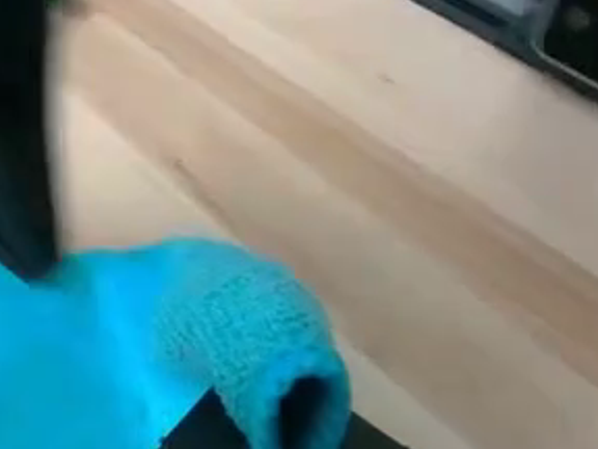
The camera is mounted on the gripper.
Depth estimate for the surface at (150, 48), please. Around 12.6 in
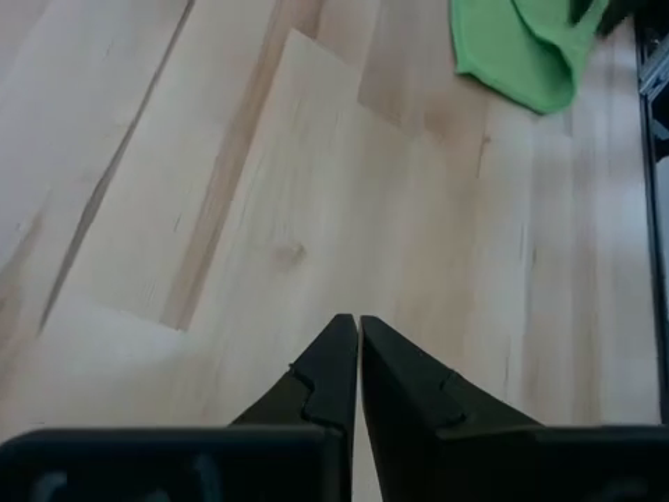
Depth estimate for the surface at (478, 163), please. Around 10.6 in
